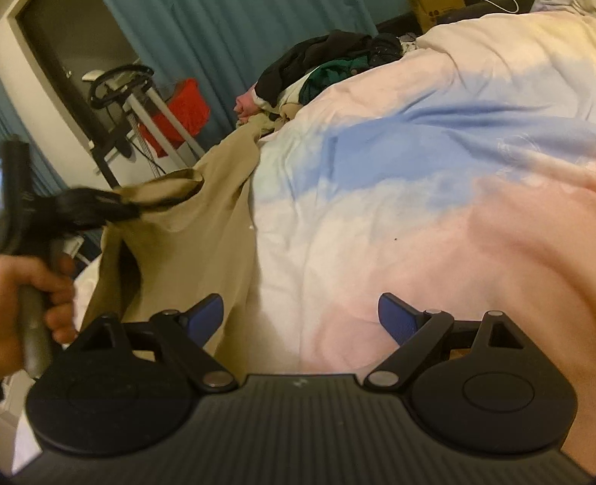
(1) point (218, 31) vs point (446, 278), which is further away
Solution: Point (218, 31)
(2) Work out how far point (195, 12) is from the camera's viewpoint. Measure in cm. Round it. Say it as you would aloud.
Solution: Ninety-seven centimetres
(3) 7 centimetres — is point (517, 266) closer than that to the camera? True or false?
Solution: False
